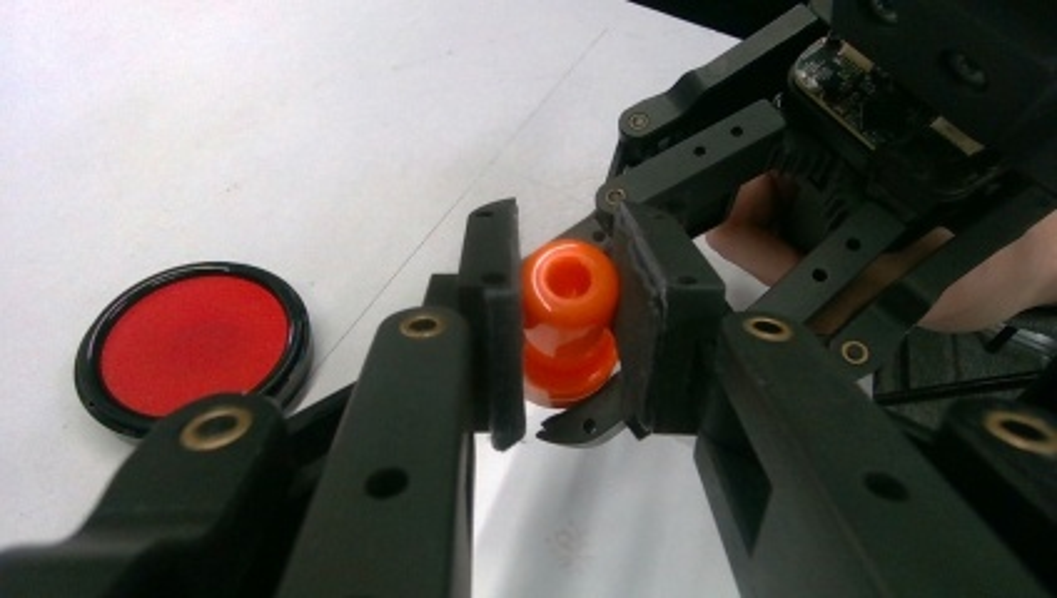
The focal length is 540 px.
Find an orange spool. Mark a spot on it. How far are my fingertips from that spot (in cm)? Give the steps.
Where the fingertips would meet: pixel (552, 275), depth ≈ 10.8 cm
Orange spool: pixel (567, 272), depth ≈ 10.5 cm
Forward = object depth − fingertip depth = 10.5 − 10.8 = -0.3 cm
Right of the fingertips ≈ 0.3 cm
Down from the fingertips ≈ 0.0 cm
Straight-line distance = √(forward² + right² + down²) = √((-0.3)² + 0.3² + 0.0²) = 0.4 cm
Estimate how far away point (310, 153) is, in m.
0.259
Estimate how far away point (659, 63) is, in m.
0.371
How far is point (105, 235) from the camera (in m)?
0.212
